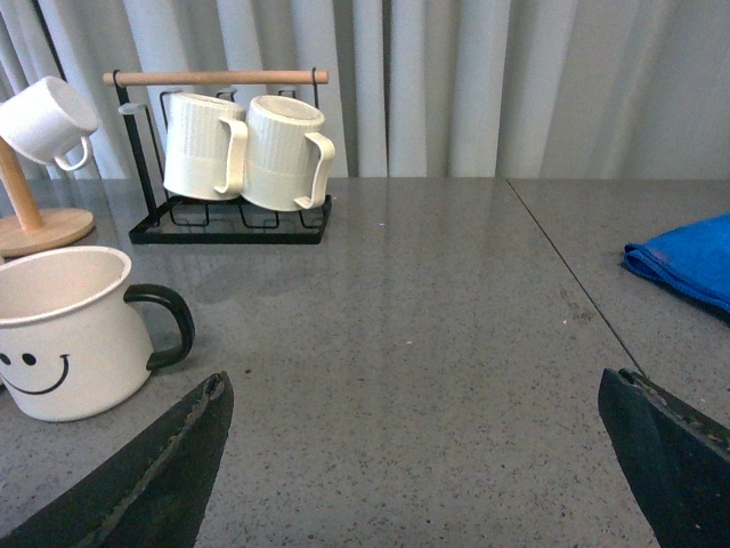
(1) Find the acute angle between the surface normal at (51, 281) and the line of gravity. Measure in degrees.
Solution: 80 degrees
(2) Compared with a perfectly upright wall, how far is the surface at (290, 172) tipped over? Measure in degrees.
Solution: 5 degrees
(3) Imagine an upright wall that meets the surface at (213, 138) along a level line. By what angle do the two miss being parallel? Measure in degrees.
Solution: 7 degrees
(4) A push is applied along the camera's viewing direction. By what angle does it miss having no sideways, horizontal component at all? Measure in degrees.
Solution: 60 degrees
